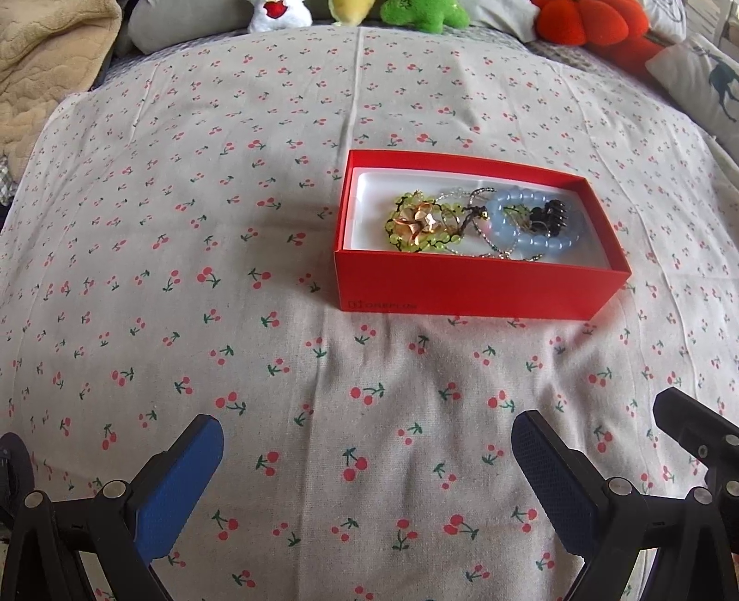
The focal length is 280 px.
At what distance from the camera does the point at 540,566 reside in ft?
0.42

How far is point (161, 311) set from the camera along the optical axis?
202 millimetres

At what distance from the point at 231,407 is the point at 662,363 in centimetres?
30.5

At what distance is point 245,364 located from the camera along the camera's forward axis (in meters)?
0.19

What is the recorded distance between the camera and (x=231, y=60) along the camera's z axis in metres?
0.34

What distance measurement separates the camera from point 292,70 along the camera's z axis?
0.34m

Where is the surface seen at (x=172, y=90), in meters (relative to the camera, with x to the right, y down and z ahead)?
(-0.270, -0.301, 0.336)

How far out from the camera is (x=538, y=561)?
5.14 inches

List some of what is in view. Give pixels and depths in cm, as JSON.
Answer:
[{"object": "cherry-print bed cover", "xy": [230, 230], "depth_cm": 23.4}]

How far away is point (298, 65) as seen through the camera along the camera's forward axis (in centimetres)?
33.9

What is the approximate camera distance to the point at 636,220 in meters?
0.26

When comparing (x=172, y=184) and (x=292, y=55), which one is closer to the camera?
(x=172, y=184)

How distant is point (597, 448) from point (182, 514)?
0.22 metres

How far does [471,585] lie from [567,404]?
123mm

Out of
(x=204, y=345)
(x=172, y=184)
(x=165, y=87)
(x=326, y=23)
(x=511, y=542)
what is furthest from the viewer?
(x=326, y=23)

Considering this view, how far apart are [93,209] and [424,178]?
331 mm

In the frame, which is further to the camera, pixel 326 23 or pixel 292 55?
pixel 326 23

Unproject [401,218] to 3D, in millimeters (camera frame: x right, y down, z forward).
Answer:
(18, -54, 196)
